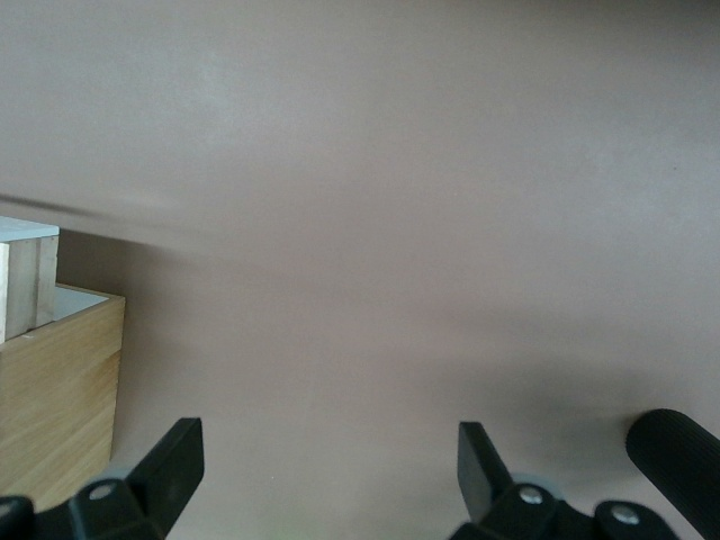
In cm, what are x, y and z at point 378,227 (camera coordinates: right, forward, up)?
(2.0, 54.9, 5.5)

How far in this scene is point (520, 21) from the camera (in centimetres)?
49.8

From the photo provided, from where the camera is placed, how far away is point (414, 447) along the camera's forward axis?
606 millimetres

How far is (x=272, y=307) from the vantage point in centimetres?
57.5

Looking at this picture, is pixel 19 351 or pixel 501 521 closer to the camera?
pixel 501 521

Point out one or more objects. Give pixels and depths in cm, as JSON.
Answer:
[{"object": "black ribbed cylinder", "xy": [676, 460], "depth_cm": 49.8}, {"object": "box", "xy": [55, 394], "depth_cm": 47.3}]

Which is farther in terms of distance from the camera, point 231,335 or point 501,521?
point 231,335

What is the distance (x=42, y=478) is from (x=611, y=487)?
72.1 centimetres

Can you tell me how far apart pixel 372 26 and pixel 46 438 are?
591 millimetres

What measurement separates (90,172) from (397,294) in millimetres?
421

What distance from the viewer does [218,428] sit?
612 millimetres

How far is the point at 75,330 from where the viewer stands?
48.9 centimetres

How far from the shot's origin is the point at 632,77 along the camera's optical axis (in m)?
0.505

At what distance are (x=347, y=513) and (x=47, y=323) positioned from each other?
464 mm

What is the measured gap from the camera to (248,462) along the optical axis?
0.621 meters

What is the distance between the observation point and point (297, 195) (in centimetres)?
54.5

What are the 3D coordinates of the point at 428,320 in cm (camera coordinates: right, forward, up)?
(8.5, 57.0, -6.3)

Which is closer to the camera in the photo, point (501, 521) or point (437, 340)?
point (501, 521)
